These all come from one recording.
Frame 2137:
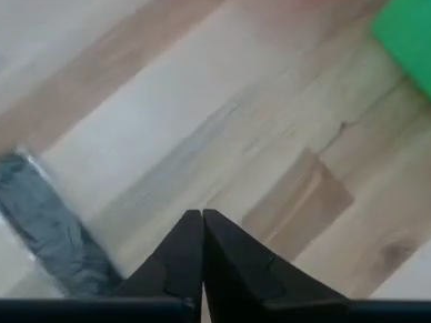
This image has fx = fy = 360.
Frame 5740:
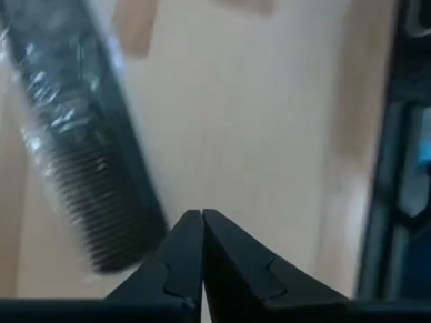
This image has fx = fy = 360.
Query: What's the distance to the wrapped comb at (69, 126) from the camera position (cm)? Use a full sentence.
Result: The wrapped comb at (69, 126) has a depth from the camera of 11.4 centimeters.
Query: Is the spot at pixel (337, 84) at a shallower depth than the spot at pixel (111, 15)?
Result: no
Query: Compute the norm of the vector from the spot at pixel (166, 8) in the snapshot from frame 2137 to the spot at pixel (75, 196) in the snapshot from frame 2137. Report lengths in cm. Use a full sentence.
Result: distance from the spot at pixel (166, 8) in the snapshot from frame 2137 to the spot at pixel (75, 196) in the snapshot from frame 2137 is roughly 11.8 centimeters
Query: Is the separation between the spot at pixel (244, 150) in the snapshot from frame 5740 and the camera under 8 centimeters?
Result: no
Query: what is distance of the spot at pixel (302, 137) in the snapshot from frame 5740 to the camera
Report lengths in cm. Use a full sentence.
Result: The depth of the spot at pixel (302, 137) in the snapshot from frame 5740 is 14.5 centimeters.
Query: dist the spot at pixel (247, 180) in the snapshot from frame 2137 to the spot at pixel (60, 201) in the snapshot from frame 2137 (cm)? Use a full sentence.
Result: As the crow flies, the spot at pixel (247, 180) in the snapshot from frame 2137 to the spot at pixel (60, 201) in the snapshot from frame 2137 is 10.3 centimeters.
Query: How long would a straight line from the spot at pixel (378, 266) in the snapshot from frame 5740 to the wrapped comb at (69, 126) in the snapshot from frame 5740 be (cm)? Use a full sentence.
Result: The real-world distance between the spot at pixel (378, 266) in the snapshot from frame 5740 and the wrapped comb at (69, 126) in the snapshot from frame 5740 is approximately 13.6 centimeters.
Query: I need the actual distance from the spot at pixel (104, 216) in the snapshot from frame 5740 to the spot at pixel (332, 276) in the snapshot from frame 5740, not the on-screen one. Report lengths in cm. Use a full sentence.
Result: The direct distance between the spot at pixel (104, 216) in the snapshot from frame 5740 and the spot at pixel (332, 276) in the snapshot from frame 5740 works out to 9.6 centimeters.
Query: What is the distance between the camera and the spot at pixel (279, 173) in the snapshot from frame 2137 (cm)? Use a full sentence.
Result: The spot at pixel (279, 173) in the snapshot from frame 2137 sits 20.7 centimeters from the camera.
